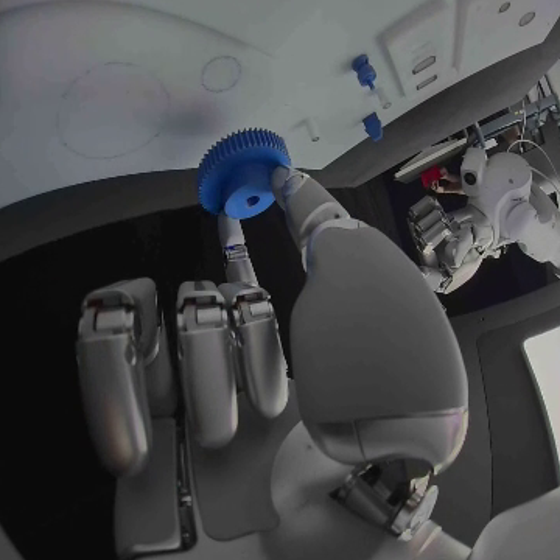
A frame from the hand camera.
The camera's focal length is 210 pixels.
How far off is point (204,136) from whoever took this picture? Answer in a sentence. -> It's roughly 5.2 in from the lens.
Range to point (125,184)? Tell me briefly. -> 5.5 in or so.
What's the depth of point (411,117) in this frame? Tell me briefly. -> 9.7 in from the camera.
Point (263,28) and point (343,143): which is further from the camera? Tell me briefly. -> Farther: point (343,143)
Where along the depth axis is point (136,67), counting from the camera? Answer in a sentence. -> The depth is 2.4 in.
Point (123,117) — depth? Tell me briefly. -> About 3.2 in.
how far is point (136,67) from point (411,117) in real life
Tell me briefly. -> Approximately 13.9 in.
